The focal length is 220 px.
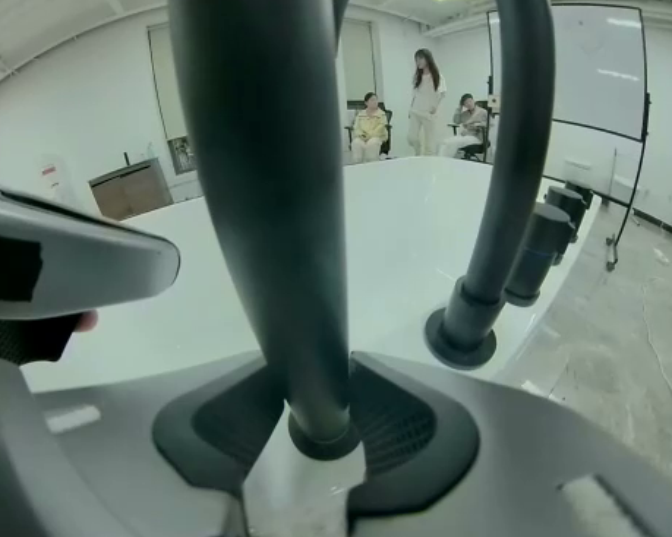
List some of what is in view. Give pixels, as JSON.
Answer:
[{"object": "arched black faucet", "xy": [511, 97]}, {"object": "wand", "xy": [261, 154]}]

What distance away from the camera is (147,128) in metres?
1.830

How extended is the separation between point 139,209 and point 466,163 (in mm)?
2830

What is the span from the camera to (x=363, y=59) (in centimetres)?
264.5

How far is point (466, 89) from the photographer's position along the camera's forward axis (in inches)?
108.54

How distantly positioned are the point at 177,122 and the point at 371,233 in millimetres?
2965

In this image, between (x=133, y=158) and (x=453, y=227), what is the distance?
132.21 inches

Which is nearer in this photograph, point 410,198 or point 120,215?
point 410,198

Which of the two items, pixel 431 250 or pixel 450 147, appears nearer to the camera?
pixel 431 250

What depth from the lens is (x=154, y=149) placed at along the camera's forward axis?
199.6 centimetres

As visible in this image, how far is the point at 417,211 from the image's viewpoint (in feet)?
2.953

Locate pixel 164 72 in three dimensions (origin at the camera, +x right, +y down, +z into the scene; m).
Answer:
(-2.087, -2.379, 1.627)

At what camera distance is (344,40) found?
2.355 meters

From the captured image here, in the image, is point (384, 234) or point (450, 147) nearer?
point (384, 234)

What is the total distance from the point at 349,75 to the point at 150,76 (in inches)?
111.21

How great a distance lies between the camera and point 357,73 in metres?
2.736

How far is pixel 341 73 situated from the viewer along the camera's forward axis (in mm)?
2501

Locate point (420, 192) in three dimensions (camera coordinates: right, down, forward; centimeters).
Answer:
(36.6, -31.8, 88.2)
